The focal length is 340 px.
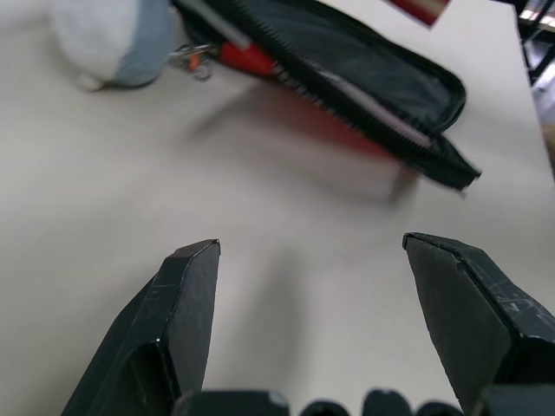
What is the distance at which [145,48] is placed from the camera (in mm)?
178

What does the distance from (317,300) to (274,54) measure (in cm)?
10.4

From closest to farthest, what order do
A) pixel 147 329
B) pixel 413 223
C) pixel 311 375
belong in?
pixel 147 329
pixel 311 375
pixel 413 223

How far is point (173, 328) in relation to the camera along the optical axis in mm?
64

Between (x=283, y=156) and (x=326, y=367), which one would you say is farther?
(x=283, y=156)

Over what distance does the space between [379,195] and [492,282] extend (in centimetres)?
12.0

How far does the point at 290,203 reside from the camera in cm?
17.0

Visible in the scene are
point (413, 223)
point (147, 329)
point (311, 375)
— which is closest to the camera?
point (147, 329)

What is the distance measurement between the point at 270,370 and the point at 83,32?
6.98 inches

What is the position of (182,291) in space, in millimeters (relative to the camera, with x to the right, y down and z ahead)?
(-20, 17, 70)

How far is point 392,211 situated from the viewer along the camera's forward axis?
18.1 cm

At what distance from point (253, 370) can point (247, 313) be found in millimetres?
21

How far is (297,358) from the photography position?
0.124 metres

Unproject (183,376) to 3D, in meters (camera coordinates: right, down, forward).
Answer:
(-0.019, 0.033, 0.067)

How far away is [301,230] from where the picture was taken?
0.161 meters

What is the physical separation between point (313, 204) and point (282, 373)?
3.25 inches

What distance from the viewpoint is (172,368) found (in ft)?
0.206

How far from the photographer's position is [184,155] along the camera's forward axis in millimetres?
177

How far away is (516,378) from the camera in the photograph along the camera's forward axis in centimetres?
6.2

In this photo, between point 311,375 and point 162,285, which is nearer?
point 162,285

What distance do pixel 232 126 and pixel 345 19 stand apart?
7.12 inches

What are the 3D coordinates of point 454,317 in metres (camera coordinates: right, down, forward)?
(0.040, 0.025, 0.077)

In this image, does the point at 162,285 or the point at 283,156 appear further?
the point at 283,156
